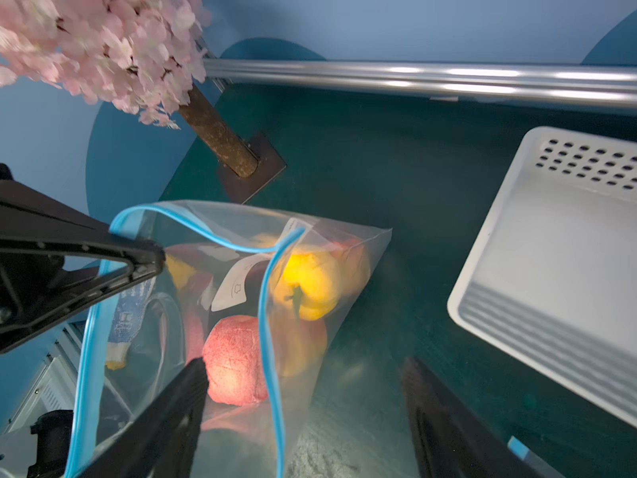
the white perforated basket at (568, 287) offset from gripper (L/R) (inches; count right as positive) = 12.9
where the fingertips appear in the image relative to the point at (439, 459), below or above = above
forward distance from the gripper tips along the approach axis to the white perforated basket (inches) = 8.0
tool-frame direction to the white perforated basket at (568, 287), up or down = down
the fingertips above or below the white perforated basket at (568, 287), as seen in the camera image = below
